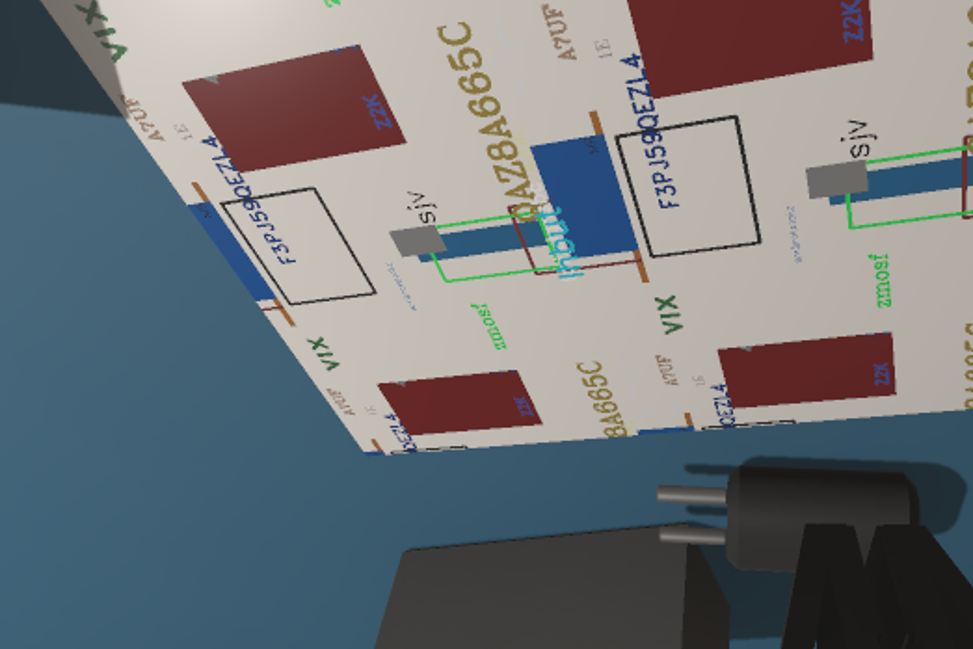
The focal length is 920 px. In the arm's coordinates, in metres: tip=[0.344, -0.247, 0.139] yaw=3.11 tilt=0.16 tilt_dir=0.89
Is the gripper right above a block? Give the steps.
Block: at (557, 642)
Going straight down, the gripper lands at: (822, 175)
Offset right in the picture ≈ -0.050 m
Offset up in the picture ≈ -0.133 m
Picture right, in the arm's axes = (cos(yaw), sin(yaw)) = (cos(3.11), sin(3.11)) = (-1.000, 0.032)
Picture up, in the arm's axes = (-sin(yaw), cos(yaw)) = (-0.032, -1.000)
Move = offset right × picture right + offset up × picture up = -0.050 × (-1.000, 0.032) + (-0.133) × (-0.032, -1.000) = (0.054, 0.131) m
Goal = tip + move = (0.344, -0.247) + (0.054, 0.131) = (0.398, -0.116) m
Length of the move = √(0.054² + 0.131²) = 0.142 m
Lined up (within 0.02 m)? 0.142 ≥ 0.02, so no
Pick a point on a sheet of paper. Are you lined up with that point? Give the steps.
Sheet of paper: at (661, 144)
Going straight down, the gripper lands at: (822, 175)
Offset right in the picture ≈ -0.031 m
Offset up in the picture ≈ 0.005 m
Picture right, in the arm's axes = (cos(yaw), sin(yaw)) = (cos(3.11), sin(3.11)) = (-1.000, 0.032)
Picture up, in the arm's axes = (-sin(yaw), cos(yaw)) = (-0.032, -1.000)
Move = offset right × picture right + offset up × picture up = -0.031 × (-1.000, 0.032) + 0.005 × (-0.032, -1.000) = (0.031, -0.006) m
Goal = tip + move = (0.344, -0.247) + (0.031, -0.006) = (0.375, -0.253) m
Length of the move = √(0.031² + (-0.006)²) = 0.032 m
Lined up (within 0.02 m)? 0.032 ≥ 0.02, so no
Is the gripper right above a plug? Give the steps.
Plug: at (789, 504)
Going straight down, the gripper lands at: (822, 175)
Offset right in the picture ≈ 0.006 m (as if seen from straight overhead; perspective puts the point's pixel left of the landing spot)
Offset up in the picture ≈ -0.087 m
Picture right, in the arm's axes = (cos(yaw), sin(yaw)) = (cos(3.11), sin(3.11)) = (-1.000, 0.032)
Picture up, in the arm's axes = (-sin(yaw), cos(yaw)) = (-0.032, -1.000)
Move = offset right × picture right + offset up × picture up = 0.006 × (-1.000, 0.032) + (-0.087) × (-0.032, -1.000) = (-0.003, 0.087) m
Goal = tip + move = (0.344, -0.247) + (-0.003, 0.087) = (0.341, -0.160) m
Length of the move = √((-0.003)² + 0.087²) = 0.087 m
Lined up (within 0.02 m)? 0.087 ≥ 0.02, so no
